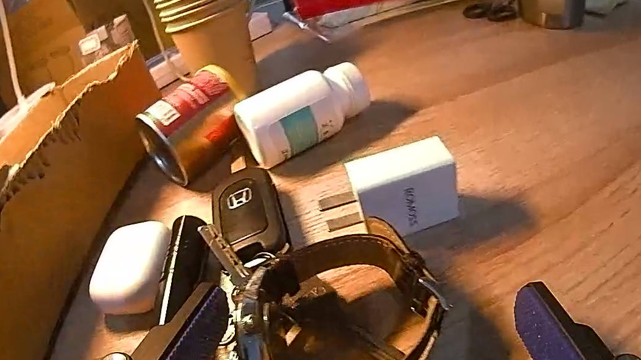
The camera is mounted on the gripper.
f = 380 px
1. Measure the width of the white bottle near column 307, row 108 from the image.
Around 4.0cm
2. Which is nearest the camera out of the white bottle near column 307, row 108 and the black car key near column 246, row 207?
The black car key
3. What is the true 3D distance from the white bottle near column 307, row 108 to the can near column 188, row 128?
Around 7.3cm
